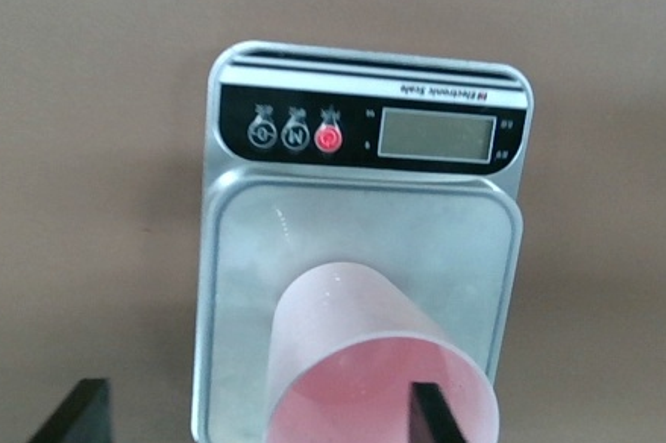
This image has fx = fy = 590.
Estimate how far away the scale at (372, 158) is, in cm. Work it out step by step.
Real size ≈ 14.3 cm
Edge pixels: (200, 253), (513, 271)
Apparent size = √((513 − 200)² + (271 − 253)²) = 314 px
Distance from the camera = focal length × real size ÷ apparent size = 590 × 14.3 ÷ 314 = 26.9 cm
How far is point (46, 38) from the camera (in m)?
0.24
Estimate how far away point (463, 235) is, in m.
0.26
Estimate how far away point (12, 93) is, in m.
0.25
